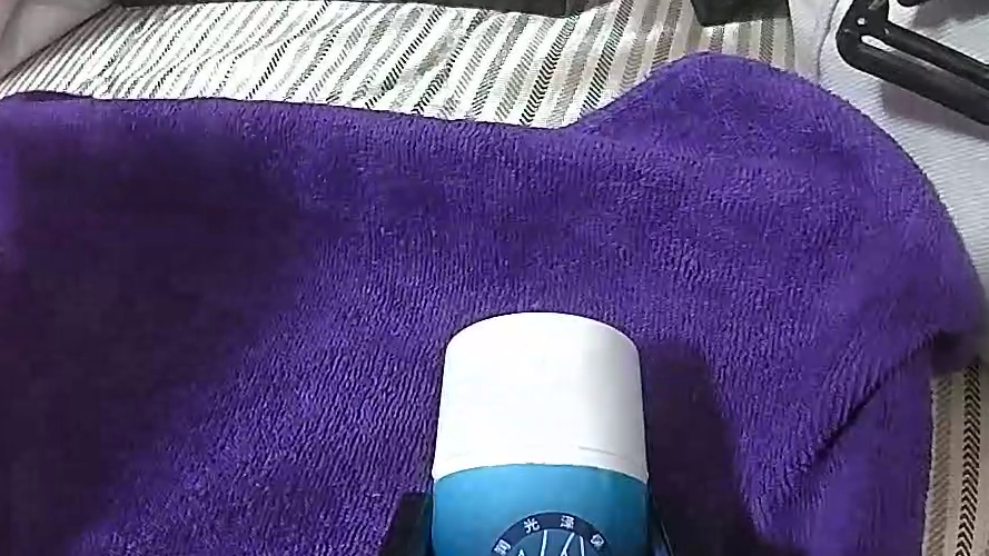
If the purple cloth located at x=189, y=418 slid sideways at a constant speed, which way, right or left, would get it out of the photo sooner?
Answer:
left
If the camera rolled a full turn around its lens axis, which side of the image would the purple cloth located at x=189, y=418 be on, left or right?
Answer:
left
